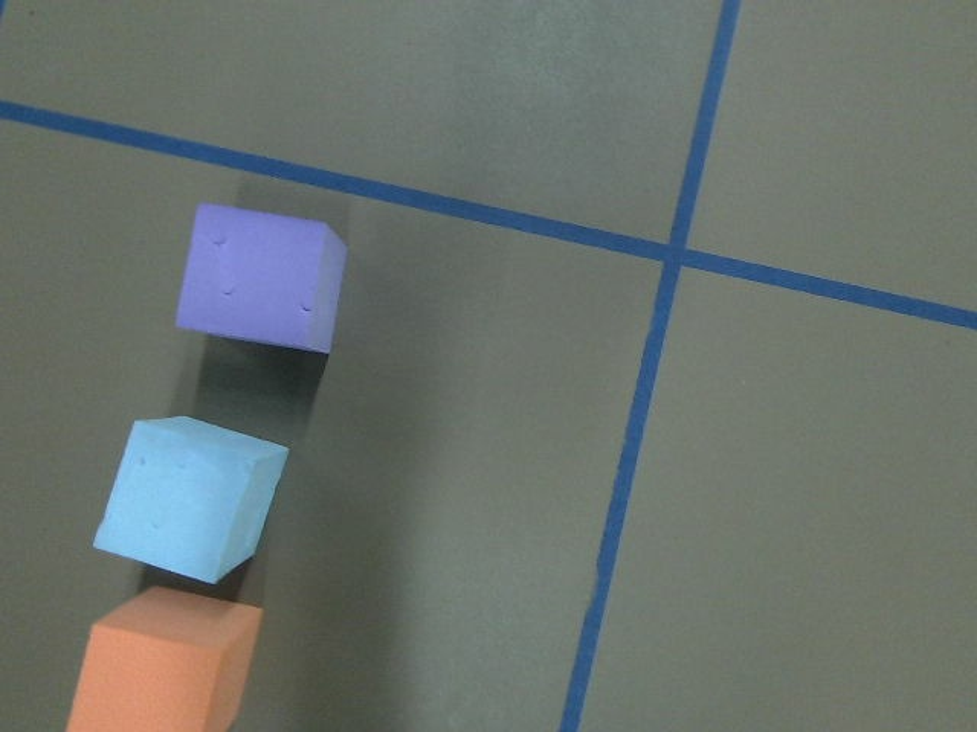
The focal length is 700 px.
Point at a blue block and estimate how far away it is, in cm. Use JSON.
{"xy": [194, 481], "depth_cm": 32.6}
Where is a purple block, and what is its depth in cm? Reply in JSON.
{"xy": [263, 278], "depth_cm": 32.9}
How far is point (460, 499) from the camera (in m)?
0.39
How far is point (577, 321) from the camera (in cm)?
39.4
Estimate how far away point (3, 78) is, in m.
0.39
